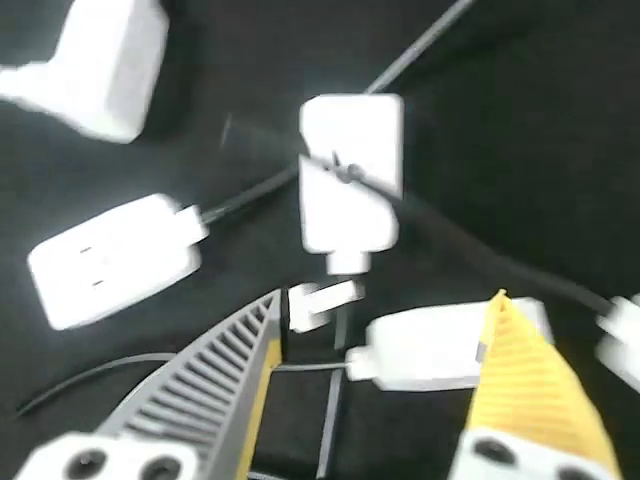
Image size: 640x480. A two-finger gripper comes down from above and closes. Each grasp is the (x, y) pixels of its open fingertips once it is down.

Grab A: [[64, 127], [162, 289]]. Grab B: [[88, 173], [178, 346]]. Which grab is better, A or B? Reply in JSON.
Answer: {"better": "B", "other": "blocked"}

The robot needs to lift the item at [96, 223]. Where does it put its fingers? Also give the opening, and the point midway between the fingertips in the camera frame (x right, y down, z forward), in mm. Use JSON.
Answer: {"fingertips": [[133, 180], [190, 313]], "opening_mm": 52, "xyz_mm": [-52, 4, 160]}

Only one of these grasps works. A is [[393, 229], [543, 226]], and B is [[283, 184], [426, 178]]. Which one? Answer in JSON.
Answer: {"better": "B", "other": "finger_hits_object"}

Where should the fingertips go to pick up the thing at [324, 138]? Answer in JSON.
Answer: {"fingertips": [[271, 211], [436, 225]]}

